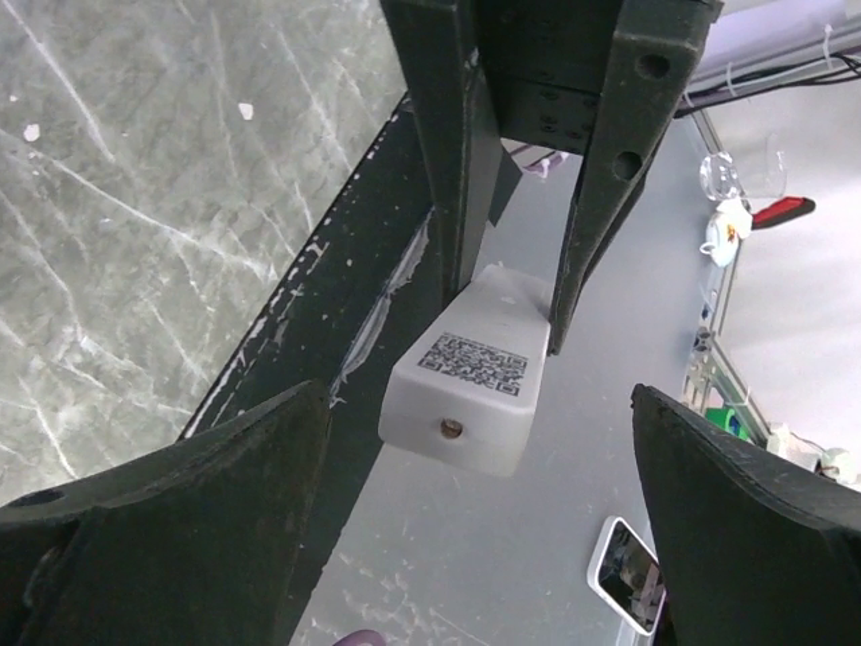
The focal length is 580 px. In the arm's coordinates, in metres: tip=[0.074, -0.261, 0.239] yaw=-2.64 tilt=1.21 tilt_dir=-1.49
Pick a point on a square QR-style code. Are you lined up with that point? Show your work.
Square QR-style code: at (466, 360)
Spot straight below the gripper: (477, 394)
Gap right in the picture ≈ -0.003 m
Gap up in the picture ≈ 0.009 m
Picture right, in the arm's axes = (cos(yaw), sin(yaw)) = (cos(-2.64), sin(-2.64)) = (-0.877, -0.481)
Picture up, in the arm's axes = (-sin(yaw), cos(yaw)) = (0.481, -0.877)
Move = gap right × picture right + gap up × picture up = -0.003 × (-0.877, -0.481) + 0.009 × (0.481, -0.877) = (0.007, -0.006) m
Goal = tip + move = (0.074, -0.261) + (0.007, -0.006) = (0.081, -0.267) m
Length of the move = √(0.007² + (-0.006)²) = 0.009 m
Lined up (within 0.02 m)? 0.009 < 0.02, so yes
